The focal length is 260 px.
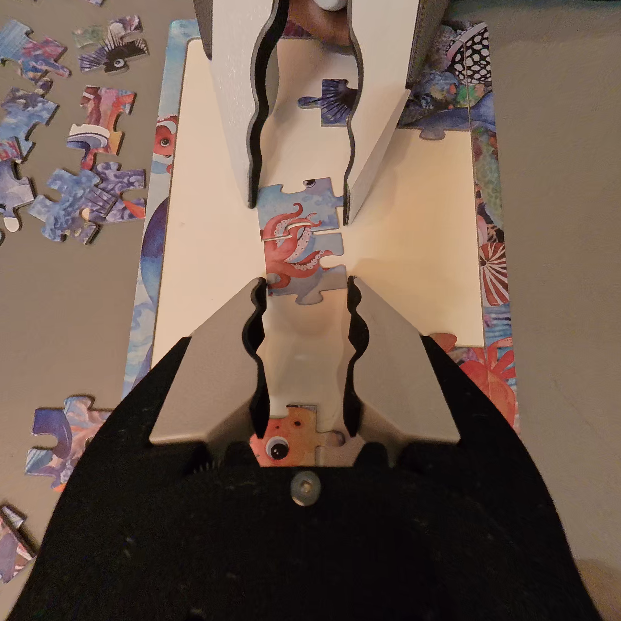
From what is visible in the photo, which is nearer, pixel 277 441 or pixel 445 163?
pixel 277 441

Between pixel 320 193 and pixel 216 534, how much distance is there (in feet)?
0.53

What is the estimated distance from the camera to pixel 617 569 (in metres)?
0.13

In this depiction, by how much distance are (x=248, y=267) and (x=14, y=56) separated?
8.86 inches

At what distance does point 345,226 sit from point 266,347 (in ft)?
0.28

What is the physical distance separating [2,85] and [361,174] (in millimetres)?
252

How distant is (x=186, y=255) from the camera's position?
15.7cm

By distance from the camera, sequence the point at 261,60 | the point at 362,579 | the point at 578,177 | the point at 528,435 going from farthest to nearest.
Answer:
1. the point at 578,177
2. the point at 528,435
3. the point at 261,60
4. the point at 362,579

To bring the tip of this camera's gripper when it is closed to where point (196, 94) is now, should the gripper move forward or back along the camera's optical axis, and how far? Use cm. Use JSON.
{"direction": "forward", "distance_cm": 2.0}

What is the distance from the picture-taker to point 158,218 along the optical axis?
0.527 ft

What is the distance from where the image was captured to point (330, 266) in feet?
0.51

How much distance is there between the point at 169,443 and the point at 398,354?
2.74 inches

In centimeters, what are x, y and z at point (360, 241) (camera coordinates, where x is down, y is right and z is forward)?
(-4.2, 3.0, 15.6)

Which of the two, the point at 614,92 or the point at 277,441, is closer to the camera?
the point at 277,441

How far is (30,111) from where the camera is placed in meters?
0.17

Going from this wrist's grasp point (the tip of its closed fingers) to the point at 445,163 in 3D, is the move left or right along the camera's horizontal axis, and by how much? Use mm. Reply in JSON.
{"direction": "right", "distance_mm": 84}

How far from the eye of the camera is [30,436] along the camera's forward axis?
0.470 ft

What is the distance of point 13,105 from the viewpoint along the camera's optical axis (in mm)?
173

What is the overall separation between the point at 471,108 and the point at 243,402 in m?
0.22

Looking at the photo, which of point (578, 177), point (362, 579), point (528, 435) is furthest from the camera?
point (578, 177)

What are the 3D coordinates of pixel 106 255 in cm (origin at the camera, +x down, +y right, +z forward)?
(-3.4, -12.4, 15.8)

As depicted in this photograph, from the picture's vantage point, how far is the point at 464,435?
6.3 centimetres

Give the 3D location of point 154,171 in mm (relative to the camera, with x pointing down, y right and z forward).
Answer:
(-88, -99, 165)

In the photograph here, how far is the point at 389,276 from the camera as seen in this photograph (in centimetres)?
15.3

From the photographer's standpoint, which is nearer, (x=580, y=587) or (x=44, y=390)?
(x=580, y=587)

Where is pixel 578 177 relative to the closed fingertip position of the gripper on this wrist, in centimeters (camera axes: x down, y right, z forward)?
(-6.7, 16.4, 0.7)

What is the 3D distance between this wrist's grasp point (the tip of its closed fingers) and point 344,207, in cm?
4.8
